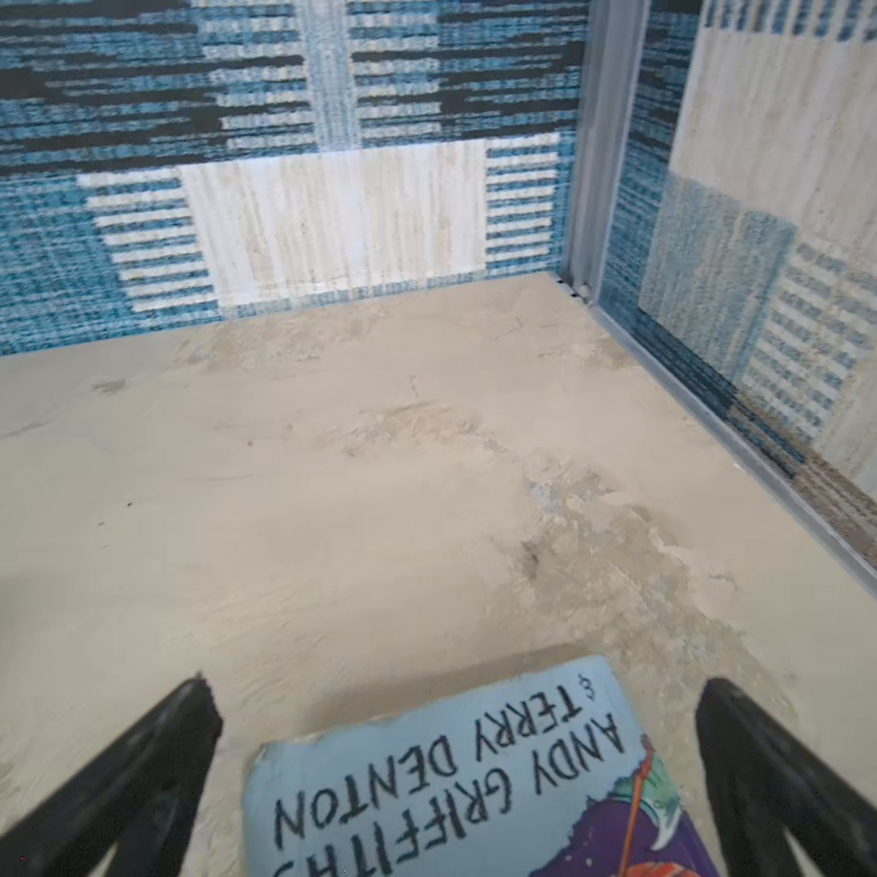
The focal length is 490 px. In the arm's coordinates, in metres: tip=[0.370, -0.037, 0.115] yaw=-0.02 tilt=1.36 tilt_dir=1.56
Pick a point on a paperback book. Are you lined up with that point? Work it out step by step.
Paperback book: pixel (446, 789)
Spot straight below the gripper: (458, 839)
Gap right in the picture ≈ -0.004 m
Gap up in the picture ≈ 0.012 m
Picture right, in the arm's axes = (cos(yaw), sin(yaw)) = (cos(-0.02), sin(-0.02)) = (1.000, -0.020)
Picture up, in the arm's axes = (-sin(yaw), cos(yaw)) = (0.020, 1.000)
Move = gap right * picture right + gap up * picture up = -0.004 * (1.000, -0.020) + 0.012 * (0.020, 1.000) = (-0.004, 0.012) m
Goal = tip + move = (0.370, -0.037) + (-0.004, 0.012) = (0.366, -0.025) m
Length of the move = sqrt((-0.004)^2 + 0.012^2) = 0.013 m
Lined up (within 0.02 m)? 0.013 < 0.02, so yes
